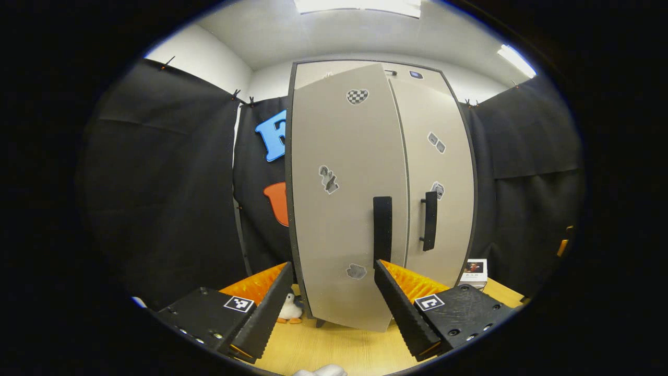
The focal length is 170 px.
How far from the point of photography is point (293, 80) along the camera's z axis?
1.380ft

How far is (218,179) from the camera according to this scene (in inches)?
33.41

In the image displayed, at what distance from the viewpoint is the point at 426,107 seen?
30.8 centimetres

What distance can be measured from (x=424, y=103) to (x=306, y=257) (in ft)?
1.739

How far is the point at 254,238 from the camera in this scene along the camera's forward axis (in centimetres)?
105.1

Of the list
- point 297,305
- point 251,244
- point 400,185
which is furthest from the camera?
point 251,244

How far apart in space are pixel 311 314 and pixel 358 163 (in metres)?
0.588

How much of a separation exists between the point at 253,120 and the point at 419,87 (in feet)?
3.667

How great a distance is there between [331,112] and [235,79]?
1834 mm

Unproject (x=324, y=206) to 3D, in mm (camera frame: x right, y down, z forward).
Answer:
(-18, 40, 365)

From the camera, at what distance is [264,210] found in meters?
1.051

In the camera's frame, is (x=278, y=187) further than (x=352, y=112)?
Yes

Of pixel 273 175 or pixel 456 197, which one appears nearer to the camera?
pixel 456 197

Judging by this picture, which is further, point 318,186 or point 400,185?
point 318,186

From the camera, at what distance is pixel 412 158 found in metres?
0.302

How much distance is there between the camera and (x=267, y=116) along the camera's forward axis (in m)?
1.022

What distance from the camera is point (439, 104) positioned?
12.61 inches

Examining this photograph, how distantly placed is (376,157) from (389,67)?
1.396 ft

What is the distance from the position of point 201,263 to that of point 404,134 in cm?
110.8

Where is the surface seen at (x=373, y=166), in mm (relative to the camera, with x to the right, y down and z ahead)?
(82, -53, 321)

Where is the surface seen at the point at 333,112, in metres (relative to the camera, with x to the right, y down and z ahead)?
(0.001, -0.199, 0.341)

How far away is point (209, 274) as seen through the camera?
65.4 cm

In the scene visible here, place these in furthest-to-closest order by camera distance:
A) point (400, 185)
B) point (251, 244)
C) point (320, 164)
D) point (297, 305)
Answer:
1. point (251, 244)
2. point (297, 305)
3. point (320, 164)
4. point (400, 185)
